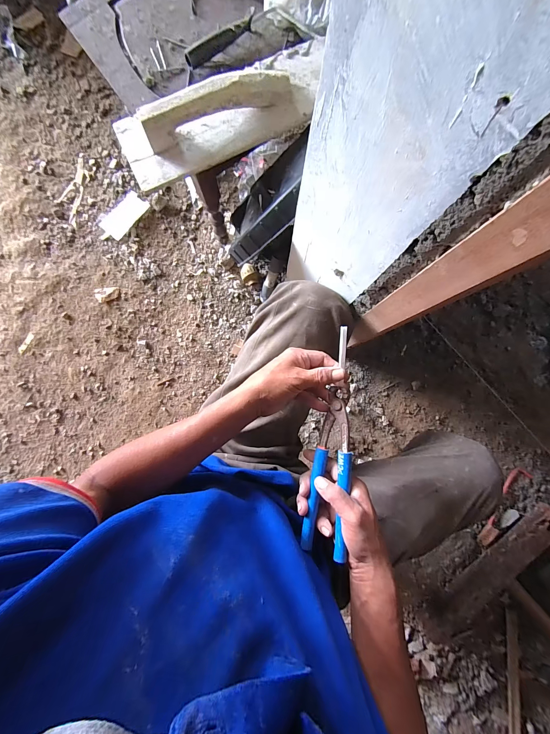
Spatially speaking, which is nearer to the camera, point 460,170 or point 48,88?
point 460,170

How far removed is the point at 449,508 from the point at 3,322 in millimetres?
1190

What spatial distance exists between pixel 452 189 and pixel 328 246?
218 mm

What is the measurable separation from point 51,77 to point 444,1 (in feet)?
4.148

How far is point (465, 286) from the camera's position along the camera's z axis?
0.277 metres

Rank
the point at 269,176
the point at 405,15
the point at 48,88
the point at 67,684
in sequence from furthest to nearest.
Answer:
the point at 48,88
the point at 269,176
the point at 405,15
the point at 67,684

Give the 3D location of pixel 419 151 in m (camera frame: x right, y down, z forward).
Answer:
(0.110, -0.164, 0.220)

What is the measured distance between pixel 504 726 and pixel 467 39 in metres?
1.433

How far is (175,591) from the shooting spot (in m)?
0.208

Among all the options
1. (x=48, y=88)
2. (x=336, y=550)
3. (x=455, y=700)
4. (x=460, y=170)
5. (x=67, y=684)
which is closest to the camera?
(x=67, y=684)

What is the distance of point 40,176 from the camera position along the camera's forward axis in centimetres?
86.2

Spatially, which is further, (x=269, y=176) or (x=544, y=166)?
(x=269, y=176)

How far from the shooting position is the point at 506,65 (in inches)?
5.96

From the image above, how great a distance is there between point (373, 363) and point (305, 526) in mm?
570

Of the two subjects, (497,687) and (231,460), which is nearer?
(231,460)

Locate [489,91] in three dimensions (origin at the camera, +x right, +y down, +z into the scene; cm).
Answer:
(12.2, -15.6, 16.4)

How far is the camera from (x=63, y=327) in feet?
2.722

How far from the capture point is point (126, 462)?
35.0 centimetres

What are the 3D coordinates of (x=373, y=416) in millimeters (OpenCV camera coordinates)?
(291, 148, 855)

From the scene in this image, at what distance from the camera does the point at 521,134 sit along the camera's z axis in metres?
0.166

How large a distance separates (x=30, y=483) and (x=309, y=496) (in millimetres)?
311

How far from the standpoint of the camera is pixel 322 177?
1.069 ft

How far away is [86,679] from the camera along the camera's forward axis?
14.1 centimetres
